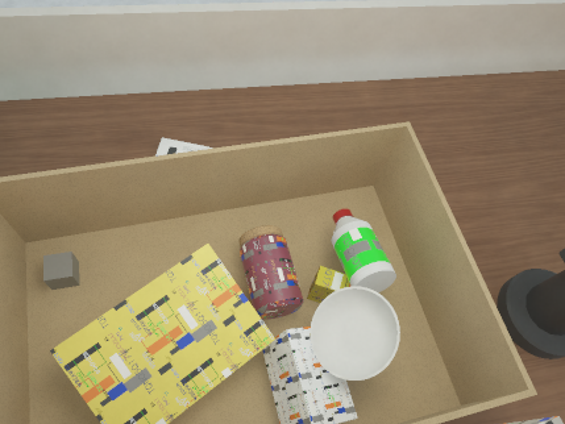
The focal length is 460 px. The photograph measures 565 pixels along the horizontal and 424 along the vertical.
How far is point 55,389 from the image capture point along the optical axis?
0.614 meters

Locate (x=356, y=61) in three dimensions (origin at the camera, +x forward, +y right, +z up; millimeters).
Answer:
(989, 156, 318)

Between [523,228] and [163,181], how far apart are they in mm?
637

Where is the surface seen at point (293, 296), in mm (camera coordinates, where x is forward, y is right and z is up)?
(646, 15, -120)

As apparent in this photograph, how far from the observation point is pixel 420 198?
27.20 inches

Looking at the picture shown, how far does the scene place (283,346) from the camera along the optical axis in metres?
0.603

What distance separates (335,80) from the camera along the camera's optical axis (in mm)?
1030

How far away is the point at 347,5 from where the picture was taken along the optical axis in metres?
0.868

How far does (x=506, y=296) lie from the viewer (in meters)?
0.737

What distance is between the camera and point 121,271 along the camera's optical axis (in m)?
0.705

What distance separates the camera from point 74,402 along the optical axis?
609 millimetres

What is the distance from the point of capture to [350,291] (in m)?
0.611

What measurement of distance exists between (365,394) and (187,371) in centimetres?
26.4

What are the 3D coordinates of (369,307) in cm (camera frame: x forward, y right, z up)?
(61.1, 11.5, -12.7)
